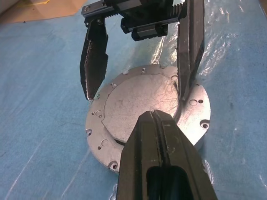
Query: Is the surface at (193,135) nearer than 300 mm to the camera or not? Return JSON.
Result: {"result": true}
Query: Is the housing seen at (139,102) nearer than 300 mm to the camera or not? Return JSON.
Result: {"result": true}
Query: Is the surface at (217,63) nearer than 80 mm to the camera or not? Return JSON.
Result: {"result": false}
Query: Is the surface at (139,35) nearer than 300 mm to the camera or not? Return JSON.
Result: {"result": true}
